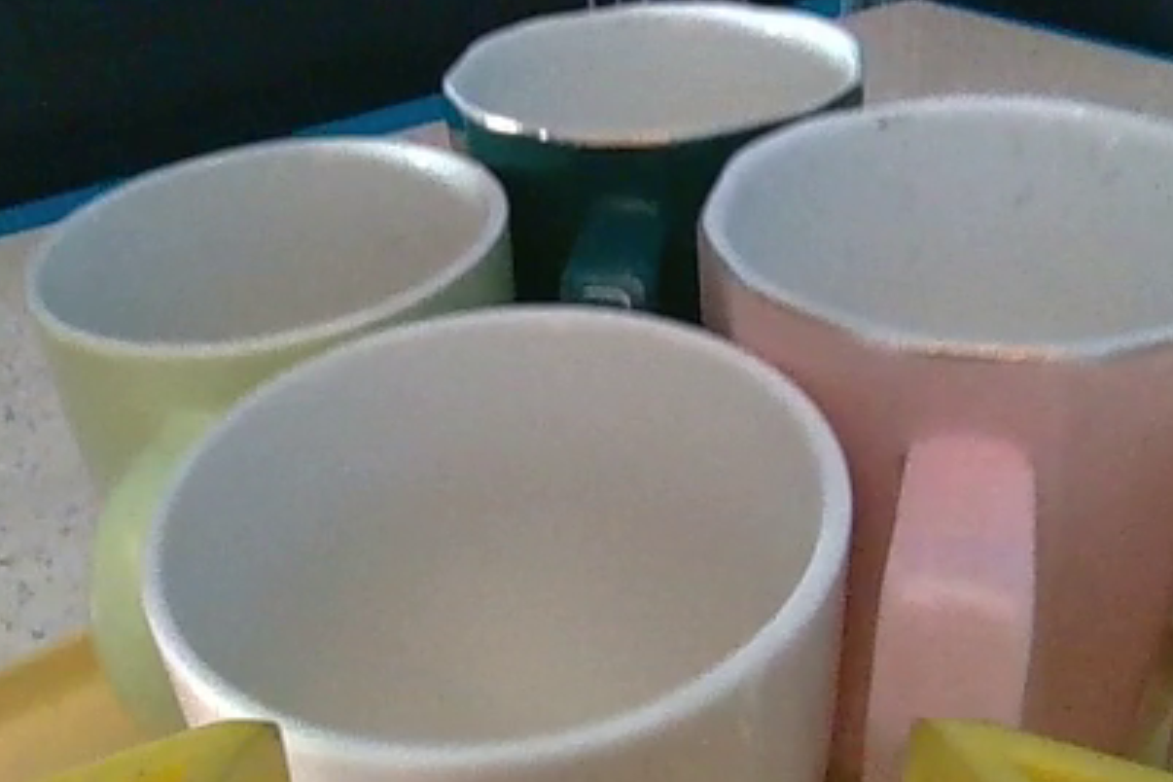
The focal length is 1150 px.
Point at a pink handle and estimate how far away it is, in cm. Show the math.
Position in the image: (952, 652)
Opposite edges: (872, 644), (1029, 660)
Size in pixels = √((1029 − 872)² + (660 − 644)²) = 158 px
Real size ≈ 1.5 cm
Depth = focal length × real size / size in pixels = 1150 × 1.5 / 158 = 10.9 cm
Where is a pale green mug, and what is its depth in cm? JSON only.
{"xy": [217, 269], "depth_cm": 21.7}
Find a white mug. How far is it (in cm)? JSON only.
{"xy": [509, 555], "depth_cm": 17.0}
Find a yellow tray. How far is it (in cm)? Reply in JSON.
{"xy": [42, 716], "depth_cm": 23.8}
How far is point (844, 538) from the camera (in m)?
0.121
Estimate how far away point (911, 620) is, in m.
0.117
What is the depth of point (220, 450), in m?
0.145
